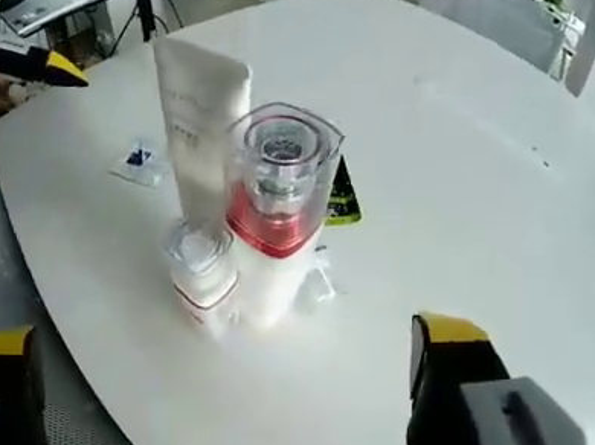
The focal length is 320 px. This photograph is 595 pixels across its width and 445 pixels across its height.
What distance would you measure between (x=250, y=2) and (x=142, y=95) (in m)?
2.97

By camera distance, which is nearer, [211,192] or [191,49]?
[191,49]

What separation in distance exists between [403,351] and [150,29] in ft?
2.68

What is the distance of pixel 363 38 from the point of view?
56.6cm

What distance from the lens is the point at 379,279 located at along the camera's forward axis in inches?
10.49

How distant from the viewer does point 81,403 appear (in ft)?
0.56

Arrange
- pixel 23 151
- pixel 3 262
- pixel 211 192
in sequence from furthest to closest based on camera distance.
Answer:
pixel 23 151, pixel 3 262, pixel 211 192

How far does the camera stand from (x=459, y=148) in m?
0.39

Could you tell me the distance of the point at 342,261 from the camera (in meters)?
0.27

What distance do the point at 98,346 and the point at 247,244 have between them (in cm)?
16.6

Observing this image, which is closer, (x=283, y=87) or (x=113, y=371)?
(x=113, y=371)

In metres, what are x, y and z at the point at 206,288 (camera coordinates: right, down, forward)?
(-0.041, 0.032, 0.144)

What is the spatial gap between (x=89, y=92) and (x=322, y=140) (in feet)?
1.49

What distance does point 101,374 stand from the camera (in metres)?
0.19

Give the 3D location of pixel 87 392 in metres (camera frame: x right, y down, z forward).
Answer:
(-0.145, 0.135, 0.178)

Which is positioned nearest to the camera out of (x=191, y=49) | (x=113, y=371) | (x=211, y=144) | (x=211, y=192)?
(x=191, y=49)

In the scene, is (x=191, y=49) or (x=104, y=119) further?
(x=104, y=119)

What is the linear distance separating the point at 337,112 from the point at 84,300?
1.175ft

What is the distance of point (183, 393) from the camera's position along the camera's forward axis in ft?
0.63

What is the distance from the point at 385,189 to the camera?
32.6cm

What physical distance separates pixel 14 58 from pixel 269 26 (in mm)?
507

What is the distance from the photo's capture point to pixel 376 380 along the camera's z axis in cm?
21.7

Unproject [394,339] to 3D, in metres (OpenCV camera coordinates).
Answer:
(0.080, 0.093, 0.237)
